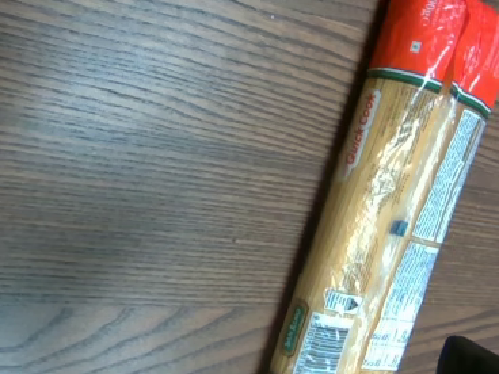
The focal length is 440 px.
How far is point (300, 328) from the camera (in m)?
0.246
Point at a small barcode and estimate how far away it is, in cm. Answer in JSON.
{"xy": [326, 336], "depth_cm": 24.4}
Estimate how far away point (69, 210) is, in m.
0.206
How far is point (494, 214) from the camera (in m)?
0.314
